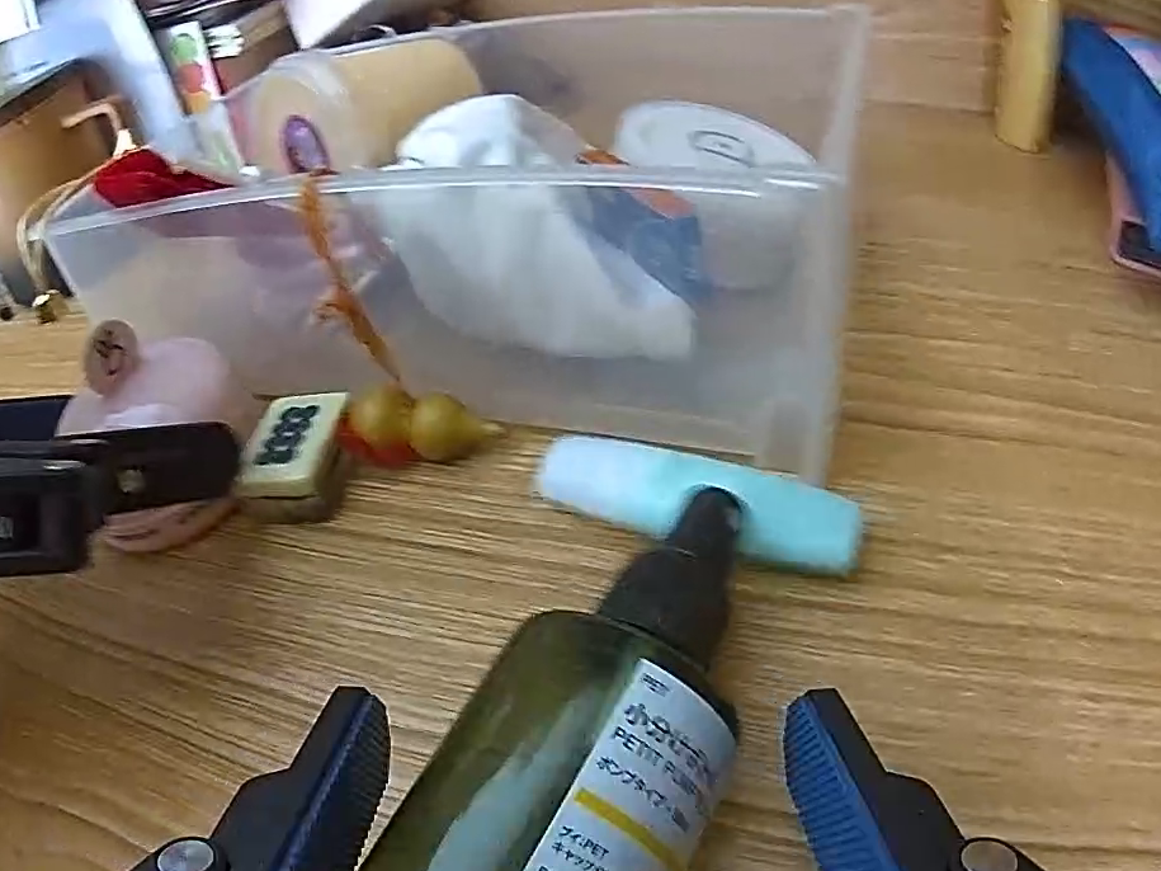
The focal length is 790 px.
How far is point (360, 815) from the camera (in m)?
0.097
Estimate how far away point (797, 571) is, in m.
0.160
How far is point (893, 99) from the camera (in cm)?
34.1
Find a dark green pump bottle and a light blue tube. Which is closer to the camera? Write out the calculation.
Dark green pump bottle: at (533, 856), depth ≈ 8.9 cm
Light blue tube: at (808, 530), depth ≈ 15.4 cm
Compare the depths: 8.9 < 15.4
Closer to the camera: dark green pump bottle
